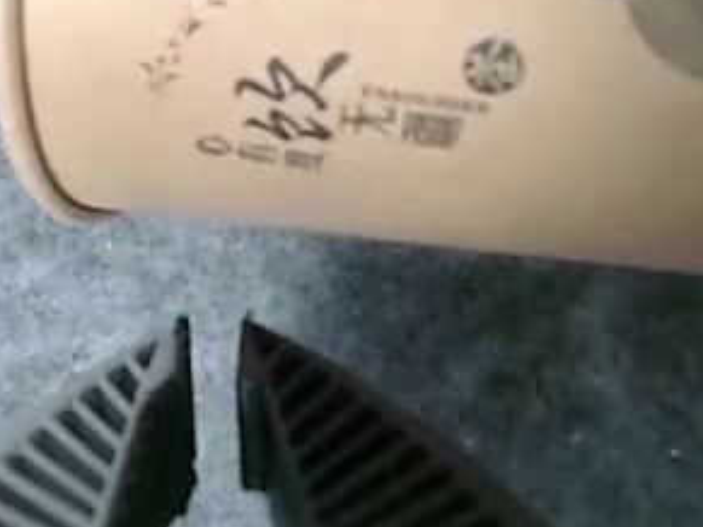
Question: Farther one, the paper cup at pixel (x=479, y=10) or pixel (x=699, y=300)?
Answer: Pixel (x=699, y=300) is the farther one.

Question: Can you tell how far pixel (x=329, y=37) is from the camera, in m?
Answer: I'd estimate 0.092m.

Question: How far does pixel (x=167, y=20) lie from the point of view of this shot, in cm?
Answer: 9.3cm from the camera.

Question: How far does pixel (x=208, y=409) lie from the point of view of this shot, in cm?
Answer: Roughly 15.1cm.

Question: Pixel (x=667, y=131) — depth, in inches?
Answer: Depth: 3.7in.

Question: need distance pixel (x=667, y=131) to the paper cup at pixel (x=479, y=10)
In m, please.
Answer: approx 0.019m

